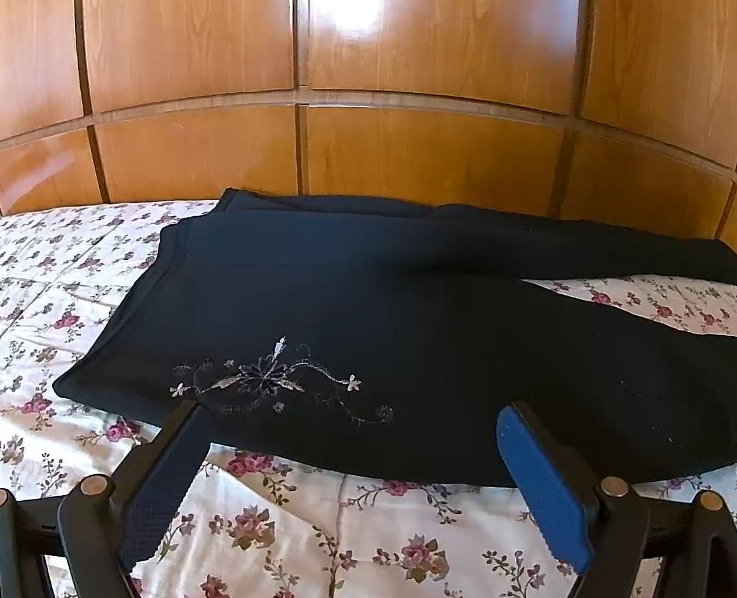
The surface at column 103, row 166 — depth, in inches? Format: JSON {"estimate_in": 21.8}
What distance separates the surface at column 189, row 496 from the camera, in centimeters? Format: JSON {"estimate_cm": 18.9}
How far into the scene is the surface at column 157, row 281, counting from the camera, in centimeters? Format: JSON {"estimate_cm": 36.5}
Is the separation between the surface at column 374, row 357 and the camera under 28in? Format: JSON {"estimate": true}
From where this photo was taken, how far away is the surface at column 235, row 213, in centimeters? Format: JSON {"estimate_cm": 41.0}
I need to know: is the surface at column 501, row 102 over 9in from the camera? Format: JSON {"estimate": true}
